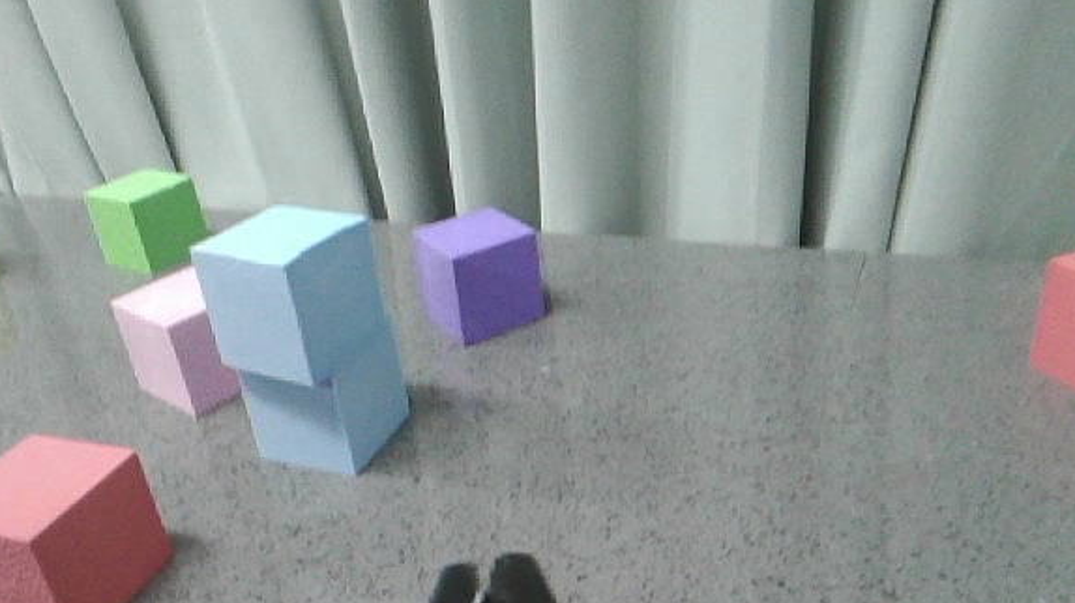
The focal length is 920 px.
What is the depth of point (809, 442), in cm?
45.2
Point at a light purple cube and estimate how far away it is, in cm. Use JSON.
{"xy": [480, 257], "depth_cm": 55.5}
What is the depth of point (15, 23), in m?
0.84
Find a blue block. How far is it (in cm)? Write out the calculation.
Position in the image: (289, 278)
Edges: (211, 318), (377, 272)
Size in the image = √((377 − 211)² + (318 − 272)²) = 172 px
True size ≈ 8.2 cm
Distance = focal length × true size / size in the image = 920 × 8.2 / 172 = 43.9 cm
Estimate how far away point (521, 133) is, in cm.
73.6
